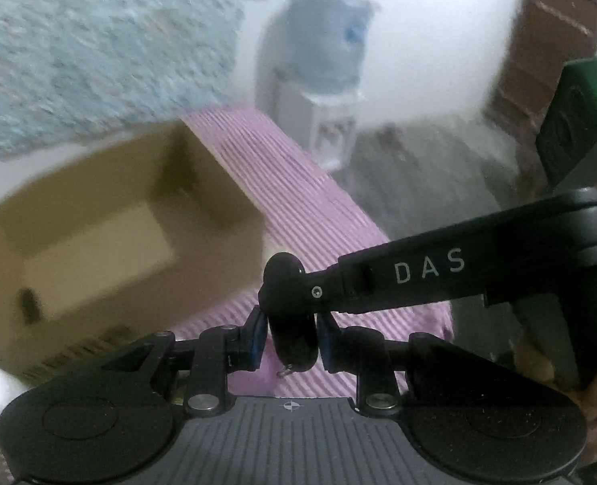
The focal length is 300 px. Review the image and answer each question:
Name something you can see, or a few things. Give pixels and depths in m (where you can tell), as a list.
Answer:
- water dispenser (324, 80)
- open cardboard box (103, 237): 0.338 m

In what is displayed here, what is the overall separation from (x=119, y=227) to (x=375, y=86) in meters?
1.399

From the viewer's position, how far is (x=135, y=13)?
59.0 cm

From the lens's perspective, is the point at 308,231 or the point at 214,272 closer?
the point at 214,272

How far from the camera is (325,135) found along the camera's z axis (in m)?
1.080

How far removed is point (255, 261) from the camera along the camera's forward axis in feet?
0.970

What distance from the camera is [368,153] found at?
143.5 cm

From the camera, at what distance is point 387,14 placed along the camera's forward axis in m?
1.039

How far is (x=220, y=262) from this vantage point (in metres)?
0.259

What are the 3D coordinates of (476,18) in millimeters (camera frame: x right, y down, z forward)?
(1166, -1458, 1296)

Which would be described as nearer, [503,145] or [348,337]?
[348,337]

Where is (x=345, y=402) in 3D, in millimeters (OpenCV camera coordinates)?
(11, 37, 62)

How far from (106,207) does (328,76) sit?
0.850 m

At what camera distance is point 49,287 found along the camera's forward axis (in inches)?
10.88

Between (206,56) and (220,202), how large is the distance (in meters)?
0.790

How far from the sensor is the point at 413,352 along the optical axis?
87 mm

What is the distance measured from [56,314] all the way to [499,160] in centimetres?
227.1
